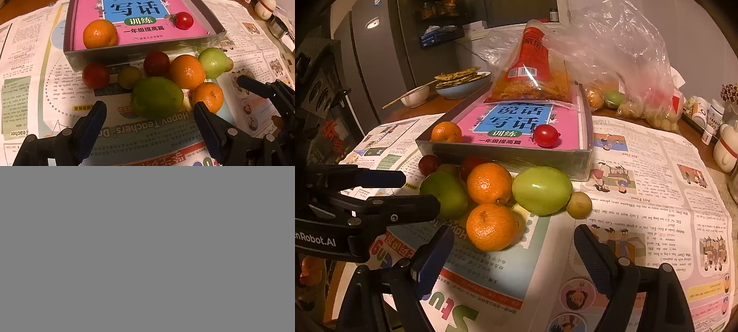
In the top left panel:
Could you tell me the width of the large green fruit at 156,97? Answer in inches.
Maybe 2.0 in.

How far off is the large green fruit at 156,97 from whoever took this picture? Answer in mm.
Around 124 mm.

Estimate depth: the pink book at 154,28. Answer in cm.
21.0 cm or so.

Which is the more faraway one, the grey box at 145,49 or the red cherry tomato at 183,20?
It would be the red cherry tomato.

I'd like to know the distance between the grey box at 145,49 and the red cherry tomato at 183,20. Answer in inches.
roughly 3.4 in

